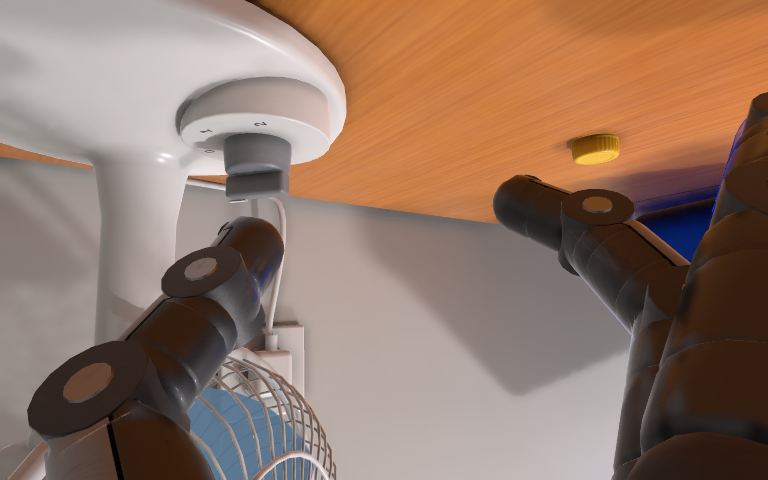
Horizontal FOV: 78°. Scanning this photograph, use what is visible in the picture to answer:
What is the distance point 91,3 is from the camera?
0.155m

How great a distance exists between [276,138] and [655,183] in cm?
40.2

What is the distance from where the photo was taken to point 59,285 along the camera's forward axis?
1.206 ft

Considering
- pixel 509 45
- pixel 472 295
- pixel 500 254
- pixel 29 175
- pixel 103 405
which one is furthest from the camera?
pixel 500 254

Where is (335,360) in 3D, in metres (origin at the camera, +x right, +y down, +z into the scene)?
(-0.051, 0.128, 0.501)

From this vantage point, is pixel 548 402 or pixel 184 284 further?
pixel 548 402

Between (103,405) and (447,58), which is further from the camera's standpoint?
(447,58)

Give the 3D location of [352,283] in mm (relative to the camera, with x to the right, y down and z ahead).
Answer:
(-35, 49, 528)

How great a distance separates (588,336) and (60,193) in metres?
0.755

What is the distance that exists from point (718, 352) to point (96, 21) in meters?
0.194

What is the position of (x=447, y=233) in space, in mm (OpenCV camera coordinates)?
(84, -9, 628)

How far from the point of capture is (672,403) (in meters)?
0.047

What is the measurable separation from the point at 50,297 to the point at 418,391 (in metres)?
0.382

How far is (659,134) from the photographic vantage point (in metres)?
0.333

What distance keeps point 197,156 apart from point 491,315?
0.503 meters

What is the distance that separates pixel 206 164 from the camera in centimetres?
25.5

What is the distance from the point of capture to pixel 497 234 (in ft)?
2.257

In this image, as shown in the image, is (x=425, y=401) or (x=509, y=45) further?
(x=425, y=401)

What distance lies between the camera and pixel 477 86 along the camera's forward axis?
25.5 centimetres

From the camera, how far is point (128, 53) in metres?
0.175

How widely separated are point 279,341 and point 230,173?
0.270 m

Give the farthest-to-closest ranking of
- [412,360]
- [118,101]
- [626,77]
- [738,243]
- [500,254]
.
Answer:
[500,254]
[412,360]
[626,77]
[118,101]
[738,243]

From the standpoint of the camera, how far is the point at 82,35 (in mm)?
166
